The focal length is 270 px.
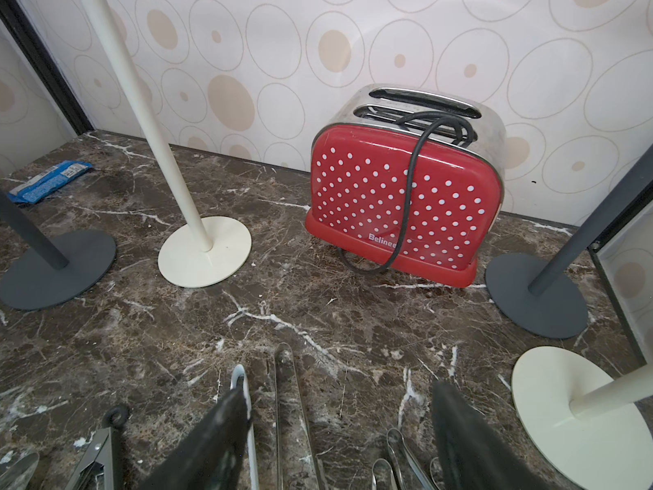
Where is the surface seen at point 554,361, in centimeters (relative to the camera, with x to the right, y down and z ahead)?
(28.6, 13.5, 32.9)

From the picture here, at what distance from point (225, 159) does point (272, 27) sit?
0.266 meters

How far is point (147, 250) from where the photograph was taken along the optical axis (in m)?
0.454

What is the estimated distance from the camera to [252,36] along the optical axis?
48.9 centimetres

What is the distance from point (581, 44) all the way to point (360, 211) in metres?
0.371

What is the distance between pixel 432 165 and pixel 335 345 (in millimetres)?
234

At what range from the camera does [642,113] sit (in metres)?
0.380

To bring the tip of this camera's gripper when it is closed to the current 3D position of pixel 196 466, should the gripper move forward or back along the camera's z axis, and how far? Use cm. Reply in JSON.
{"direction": "back", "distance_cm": 3.1}

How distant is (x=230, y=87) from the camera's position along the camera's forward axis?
1.852 feet

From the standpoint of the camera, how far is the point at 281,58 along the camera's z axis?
49.8 cm

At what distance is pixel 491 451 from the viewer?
0.063 metres

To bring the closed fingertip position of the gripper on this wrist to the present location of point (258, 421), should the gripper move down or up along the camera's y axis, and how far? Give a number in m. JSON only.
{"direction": "down", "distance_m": 0.125}

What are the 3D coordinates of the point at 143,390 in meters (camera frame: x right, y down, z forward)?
(-0.204, 0.152, 0.320)

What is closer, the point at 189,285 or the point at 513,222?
the point at 189,285

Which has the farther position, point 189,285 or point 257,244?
point 257,244

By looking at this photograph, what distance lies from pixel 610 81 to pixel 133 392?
2.387 ft

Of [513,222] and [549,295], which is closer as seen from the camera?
[549,295]

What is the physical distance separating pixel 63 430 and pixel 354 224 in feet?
1.277

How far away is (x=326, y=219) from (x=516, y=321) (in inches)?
11.82

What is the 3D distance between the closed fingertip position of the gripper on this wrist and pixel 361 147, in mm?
278

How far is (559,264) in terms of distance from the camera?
1.127 ft

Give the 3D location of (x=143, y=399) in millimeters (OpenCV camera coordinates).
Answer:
(-201, 159, 313)

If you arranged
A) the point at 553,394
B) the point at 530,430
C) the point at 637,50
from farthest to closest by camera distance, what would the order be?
the point at 637,50 > the point at 553,394 > the point at 530,430

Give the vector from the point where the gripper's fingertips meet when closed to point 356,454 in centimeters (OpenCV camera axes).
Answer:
(2.5, 14.7, 18.2)

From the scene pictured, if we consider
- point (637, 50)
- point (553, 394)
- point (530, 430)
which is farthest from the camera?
point (637, 50)

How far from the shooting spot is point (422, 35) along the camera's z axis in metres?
0.410

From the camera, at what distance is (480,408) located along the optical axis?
0.302m
